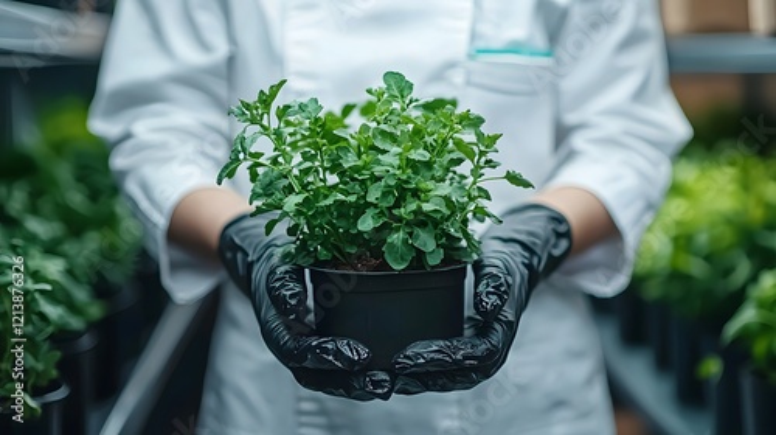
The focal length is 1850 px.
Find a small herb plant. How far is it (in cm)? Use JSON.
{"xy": [370, 177], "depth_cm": 139.9}
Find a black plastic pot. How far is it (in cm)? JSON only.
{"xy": [388, 308], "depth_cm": 141.6}
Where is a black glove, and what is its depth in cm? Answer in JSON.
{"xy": [492, 302], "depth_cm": 142.5}
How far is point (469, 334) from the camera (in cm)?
145.0
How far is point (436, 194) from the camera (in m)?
1.387
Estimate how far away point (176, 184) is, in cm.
173.7
